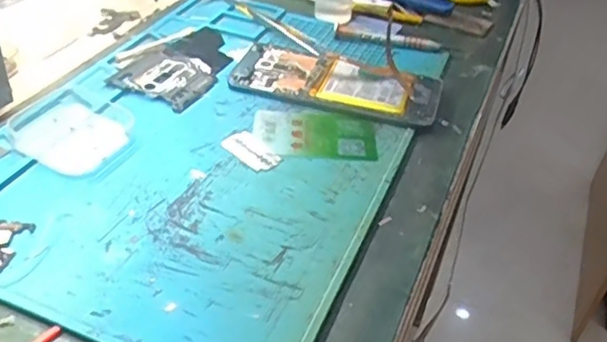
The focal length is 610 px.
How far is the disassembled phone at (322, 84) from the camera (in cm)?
47.8
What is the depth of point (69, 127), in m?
0.402
